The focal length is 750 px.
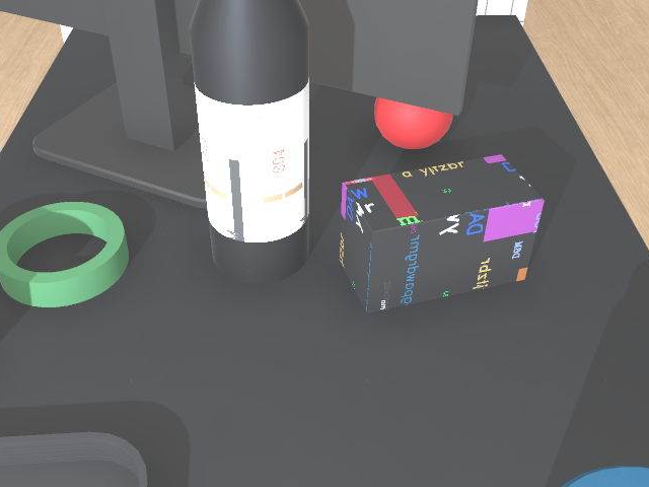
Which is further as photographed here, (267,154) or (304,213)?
(304,213)

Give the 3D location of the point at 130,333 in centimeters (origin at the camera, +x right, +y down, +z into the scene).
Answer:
(-13.6, 6.3, 51.6)

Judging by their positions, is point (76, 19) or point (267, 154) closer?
point (267, 154)

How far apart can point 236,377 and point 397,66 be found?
25.9 cm

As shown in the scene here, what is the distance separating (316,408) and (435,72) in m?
0.26

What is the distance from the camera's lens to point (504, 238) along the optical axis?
0.53m

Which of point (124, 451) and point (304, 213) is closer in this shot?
point (124, 451)

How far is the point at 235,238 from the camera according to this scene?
534mm

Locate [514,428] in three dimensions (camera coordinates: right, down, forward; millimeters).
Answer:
(116, 113, 461)

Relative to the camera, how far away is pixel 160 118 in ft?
2.18

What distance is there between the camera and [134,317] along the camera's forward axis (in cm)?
52.9

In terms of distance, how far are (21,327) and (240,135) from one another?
21.0 cm

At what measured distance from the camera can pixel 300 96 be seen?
0.48 m

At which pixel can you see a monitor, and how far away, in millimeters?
(150, 83), 646 millimeters

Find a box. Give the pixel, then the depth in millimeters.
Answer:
(437, 231), 506 millimeters

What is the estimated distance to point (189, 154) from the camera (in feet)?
2.22

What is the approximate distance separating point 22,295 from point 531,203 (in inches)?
14.43

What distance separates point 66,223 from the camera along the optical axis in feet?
1.95

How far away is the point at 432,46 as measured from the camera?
54.0cm
